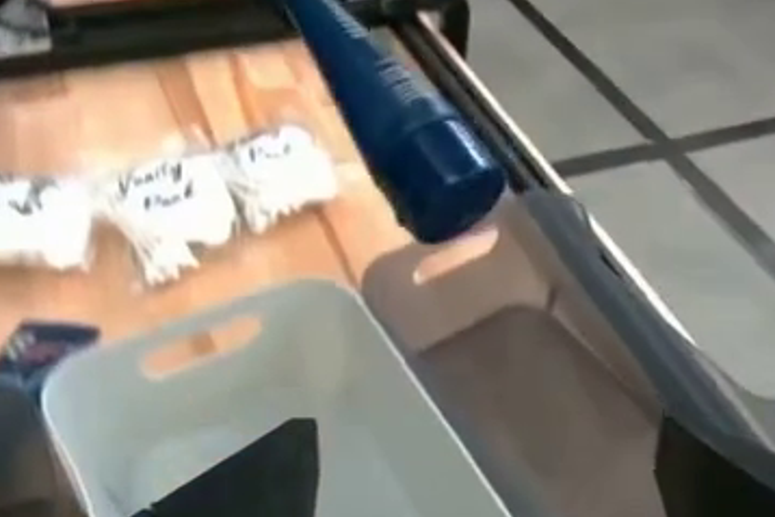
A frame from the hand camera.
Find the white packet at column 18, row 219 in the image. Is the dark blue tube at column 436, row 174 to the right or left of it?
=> right
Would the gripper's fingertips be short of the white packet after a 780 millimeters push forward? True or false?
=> false
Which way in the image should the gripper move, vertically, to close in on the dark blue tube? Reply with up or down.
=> up
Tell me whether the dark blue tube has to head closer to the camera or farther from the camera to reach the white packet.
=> farther
